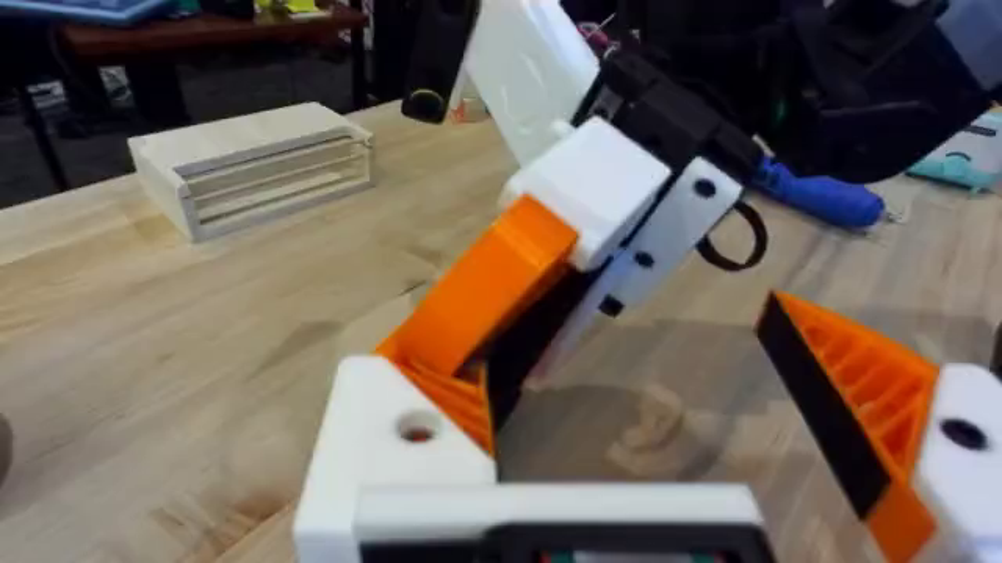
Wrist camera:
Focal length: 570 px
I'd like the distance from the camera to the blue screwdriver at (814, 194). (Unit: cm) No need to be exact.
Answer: 60 centimeters
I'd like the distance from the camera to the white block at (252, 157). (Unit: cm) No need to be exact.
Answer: 51 centimeters
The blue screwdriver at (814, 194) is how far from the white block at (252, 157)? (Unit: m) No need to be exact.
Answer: 0.56 meters
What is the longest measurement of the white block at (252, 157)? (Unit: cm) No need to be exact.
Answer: 20 centimeters
